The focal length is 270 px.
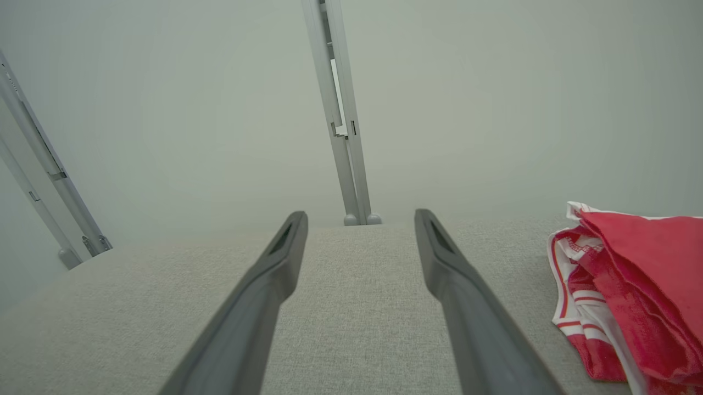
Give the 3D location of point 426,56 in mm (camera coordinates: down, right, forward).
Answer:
(-303, 164, 585)

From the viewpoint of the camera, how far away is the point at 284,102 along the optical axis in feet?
2.263

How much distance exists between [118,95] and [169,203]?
35.4 centimetres

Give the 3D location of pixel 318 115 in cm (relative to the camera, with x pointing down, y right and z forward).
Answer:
(-20.5, -8.3, 68.7)

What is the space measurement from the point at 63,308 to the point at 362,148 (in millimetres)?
626

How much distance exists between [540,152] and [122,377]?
2.636 ft

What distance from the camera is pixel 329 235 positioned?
1.481ft

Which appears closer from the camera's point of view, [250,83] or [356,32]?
[356,32]

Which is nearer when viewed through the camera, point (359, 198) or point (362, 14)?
point (362, 14)

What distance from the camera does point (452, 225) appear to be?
1.374 feet

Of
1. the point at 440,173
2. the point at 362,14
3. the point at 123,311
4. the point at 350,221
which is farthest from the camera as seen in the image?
the point at 350,221

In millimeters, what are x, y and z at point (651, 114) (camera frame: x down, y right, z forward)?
(-173, 634, 540)

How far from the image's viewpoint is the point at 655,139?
0.556 meters

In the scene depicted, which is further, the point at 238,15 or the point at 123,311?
the point at 238,15

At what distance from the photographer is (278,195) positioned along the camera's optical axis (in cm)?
80.8

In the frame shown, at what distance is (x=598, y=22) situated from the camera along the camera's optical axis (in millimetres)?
499

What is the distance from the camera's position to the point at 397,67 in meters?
0.604

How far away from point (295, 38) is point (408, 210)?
51.0cm

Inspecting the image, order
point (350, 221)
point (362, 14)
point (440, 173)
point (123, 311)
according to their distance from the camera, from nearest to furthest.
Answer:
point (123, 311)
point (362, 14)
point (440, 173)
point (350, 221)

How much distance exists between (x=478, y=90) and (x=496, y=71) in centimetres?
5.0

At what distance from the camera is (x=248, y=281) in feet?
0.246

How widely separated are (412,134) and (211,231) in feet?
2.383

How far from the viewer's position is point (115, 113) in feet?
2.613
